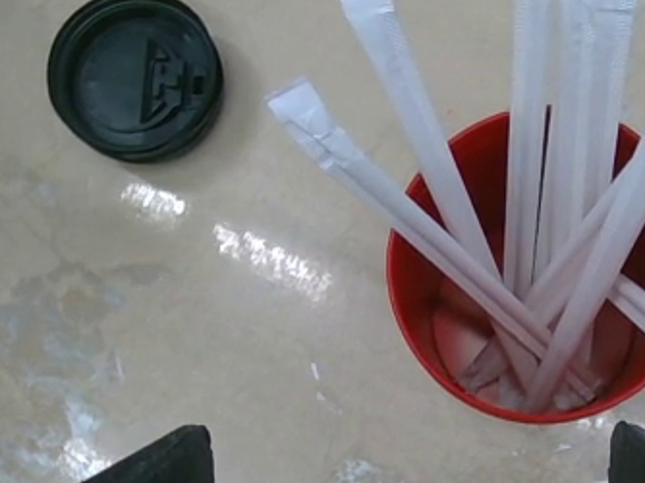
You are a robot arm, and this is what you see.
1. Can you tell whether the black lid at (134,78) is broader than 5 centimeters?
yep
